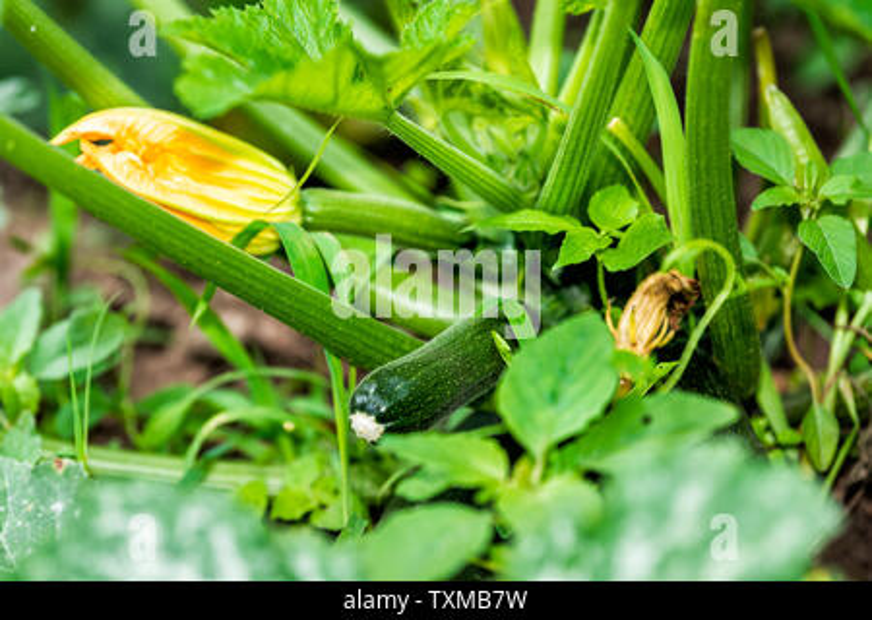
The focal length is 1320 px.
1. Between the yellow squash blossom @ (x=188, y=171) and the zucchini @ (x=429, y=380), how far is it, in mm? Roughly is fine. Answer in JSON.
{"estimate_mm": 172}
2. What is the distance between the camera and the zucchini, in mm? Roughly is fine. Answer in JSON.
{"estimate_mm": 645}
3. What's the distance to the yellow squash blossom from the camera position, in mm? Roughly is fine. Answer in JSON.
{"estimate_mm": 693}
4. How far away from the viewer does the green plant stem @ (x=169, y=467) sit, in mm? Roughly is fine. Answer in JSON.
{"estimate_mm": 777}
5. What's the camera depth reading for point (x=225, y=18), in mm? Roughly is fine. Answer in JSON.
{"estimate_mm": 574}
